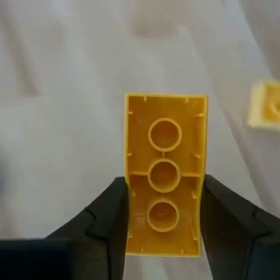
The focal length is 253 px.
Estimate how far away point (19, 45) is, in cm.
20.2
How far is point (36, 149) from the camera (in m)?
0.20
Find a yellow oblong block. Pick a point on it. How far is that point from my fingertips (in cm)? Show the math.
Where the fingertips would meet: pixel (163, 186), depth ≈ 11.0 cm
Yellow oblong block: pixel (165, 155), depth ≈ 10.0 cm
Ahead = object depth - fingertip depth = 10.0 - 11.0 = -1.0 cm
Right of the fingertips ≈ 0.0 cm
Down from the fingertips ≈ -1.4 cm
Distance = √(ahead² + right² + down²) = √((-1.0)² + 0.0² + (-1.4)²) = 1.7 cm
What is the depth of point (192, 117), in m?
0.10
